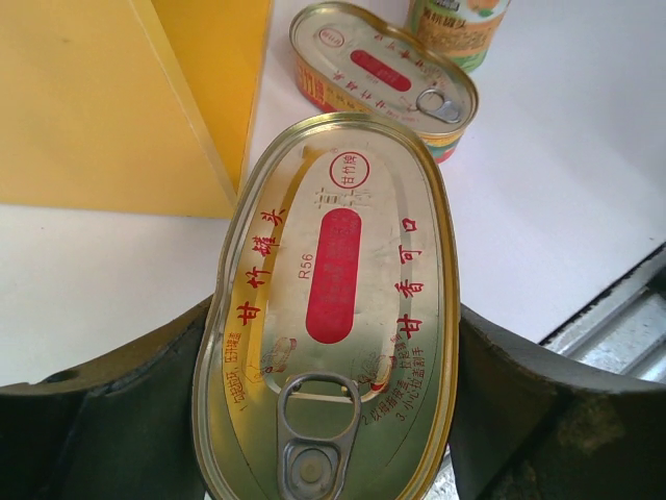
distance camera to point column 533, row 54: 34.0 centimetres.
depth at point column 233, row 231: 13.5 centimetres.
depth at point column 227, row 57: 32.3 centimetres.
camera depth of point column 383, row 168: 14.9 centimetres.
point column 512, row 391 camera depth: 7.9 centimetres.
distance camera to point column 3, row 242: 27.6 centimetres.
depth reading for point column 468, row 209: 29.1 centimetres.
